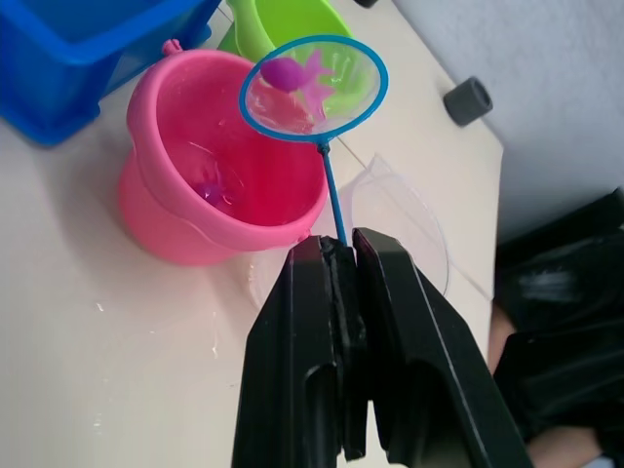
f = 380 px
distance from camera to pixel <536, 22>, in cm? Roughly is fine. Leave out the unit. 65
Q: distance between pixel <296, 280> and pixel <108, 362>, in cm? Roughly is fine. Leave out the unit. 19
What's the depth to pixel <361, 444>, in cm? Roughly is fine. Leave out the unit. 7
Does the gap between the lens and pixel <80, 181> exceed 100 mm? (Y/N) Y
